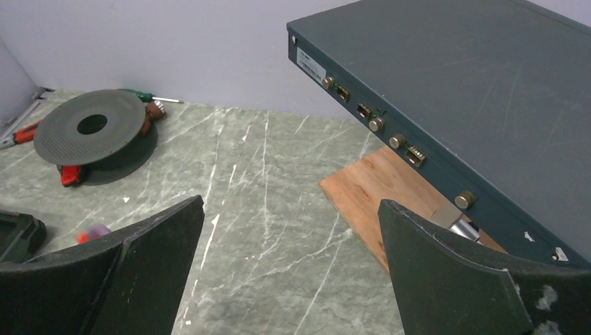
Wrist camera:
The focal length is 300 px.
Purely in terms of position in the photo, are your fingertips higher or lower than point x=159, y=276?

Higher.

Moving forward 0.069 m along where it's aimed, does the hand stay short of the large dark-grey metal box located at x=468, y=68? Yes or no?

Yes.

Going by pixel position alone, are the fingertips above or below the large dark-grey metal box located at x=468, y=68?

Below.

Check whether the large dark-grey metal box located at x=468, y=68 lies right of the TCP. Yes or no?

Yes.

